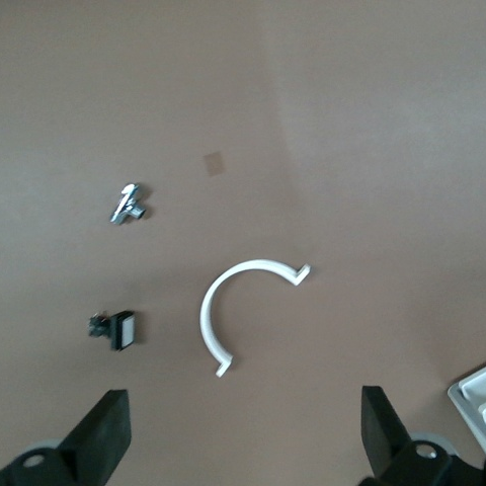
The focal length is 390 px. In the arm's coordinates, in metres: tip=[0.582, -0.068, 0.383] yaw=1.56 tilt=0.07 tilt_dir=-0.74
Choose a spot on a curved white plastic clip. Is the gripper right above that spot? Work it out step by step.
Curved white plastic clip: pixel (284, 270)
Where the gripper would land: (278, 253)
Error right in the image ≈ 0.008 m
Error up in the image ≈ -0.023 m
Image right, in the arm's axes = (cos(yaw), sin(yaw)) = (cos(1.56), sin(1.56)) = (0.011, 1.000)
Image up, in the arm's axes = (-sin(yaw), cos(yaw)) = (-1.000, 0.011)
Move = error right × image right + error up × image up = 0.008 × (0.011, 1.000) + (-0.023) × (-1.000, 0.011) = (0.023, 0.008) m
New position = tip + move = (0.582, -0.068) + (0.023, 0.008) = (0.605, -0.060) m
Length of the move = √(0.023² + 0.008²) = 0.024 m
Lined up (within 0.02 m)? 0.024 ≥ 0.02, so no
